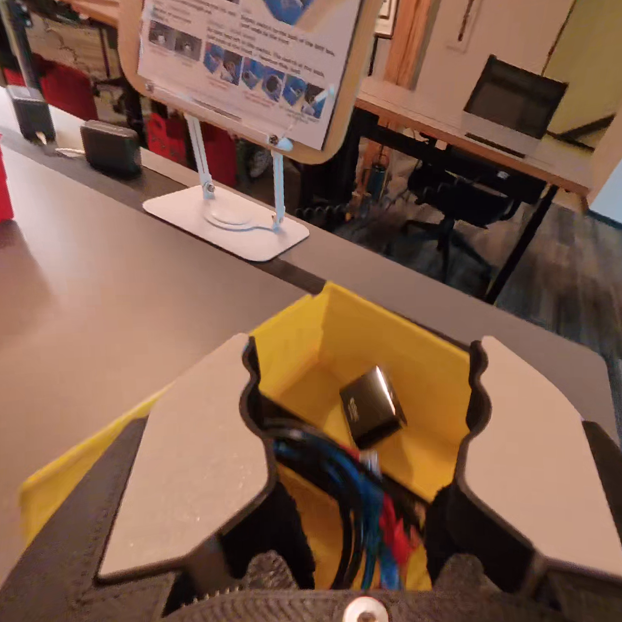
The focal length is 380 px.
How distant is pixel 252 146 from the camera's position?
272.3cm

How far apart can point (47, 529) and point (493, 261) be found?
276.1 cm

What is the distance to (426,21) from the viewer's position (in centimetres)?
231.4

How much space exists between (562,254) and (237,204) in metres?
3.040

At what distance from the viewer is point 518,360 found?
10.2cm

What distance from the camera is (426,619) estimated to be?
43 mm

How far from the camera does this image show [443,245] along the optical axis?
7.355 feet

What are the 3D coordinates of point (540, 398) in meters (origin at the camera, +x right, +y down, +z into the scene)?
(0.058, 0.022, 0.086)

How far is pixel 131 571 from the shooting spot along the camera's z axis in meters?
0.059

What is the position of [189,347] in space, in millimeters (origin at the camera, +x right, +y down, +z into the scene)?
(-126, 45, 434)

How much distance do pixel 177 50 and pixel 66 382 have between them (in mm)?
441

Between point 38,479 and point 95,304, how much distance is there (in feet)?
0.975

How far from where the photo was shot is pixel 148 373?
0.397 meters

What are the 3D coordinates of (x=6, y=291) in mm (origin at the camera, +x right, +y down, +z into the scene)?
(-313, -13, 460)

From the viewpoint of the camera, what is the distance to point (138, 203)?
0.673 meters

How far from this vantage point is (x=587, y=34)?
4.881 metres
